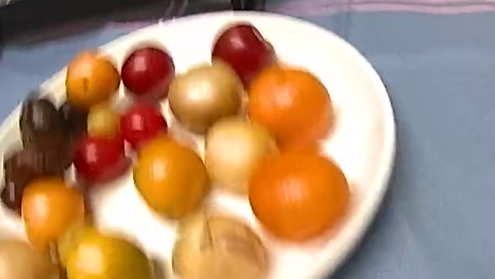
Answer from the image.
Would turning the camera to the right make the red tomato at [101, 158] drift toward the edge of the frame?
yes
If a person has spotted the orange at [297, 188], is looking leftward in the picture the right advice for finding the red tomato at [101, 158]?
yes
